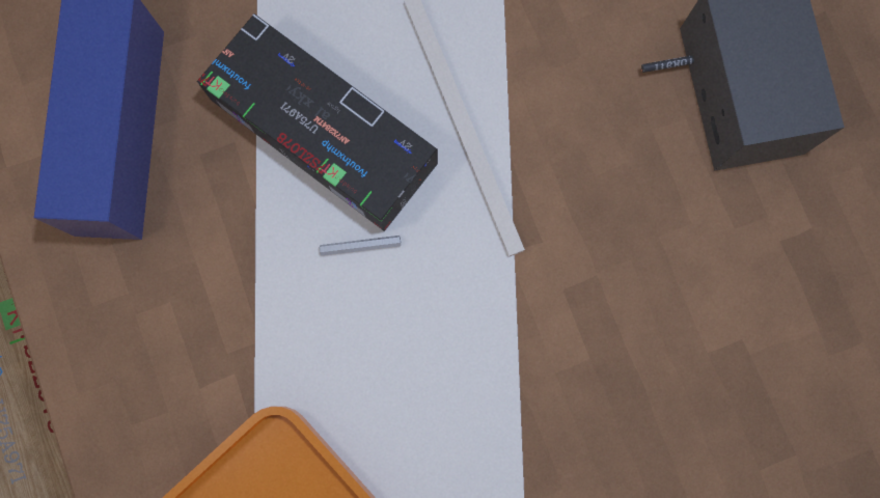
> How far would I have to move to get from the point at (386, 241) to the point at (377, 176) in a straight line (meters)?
0.06
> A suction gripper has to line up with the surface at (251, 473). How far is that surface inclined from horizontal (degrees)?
0
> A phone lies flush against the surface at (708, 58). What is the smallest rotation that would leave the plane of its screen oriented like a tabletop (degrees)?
90
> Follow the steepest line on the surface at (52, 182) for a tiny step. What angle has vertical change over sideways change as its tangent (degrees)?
0
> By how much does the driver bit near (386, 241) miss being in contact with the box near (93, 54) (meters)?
0.14
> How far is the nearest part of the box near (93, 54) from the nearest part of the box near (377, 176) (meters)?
0.04
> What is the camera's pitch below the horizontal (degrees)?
80
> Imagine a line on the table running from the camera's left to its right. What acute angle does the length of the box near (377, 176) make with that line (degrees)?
37
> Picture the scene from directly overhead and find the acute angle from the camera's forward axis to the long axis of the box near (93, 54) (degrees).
3
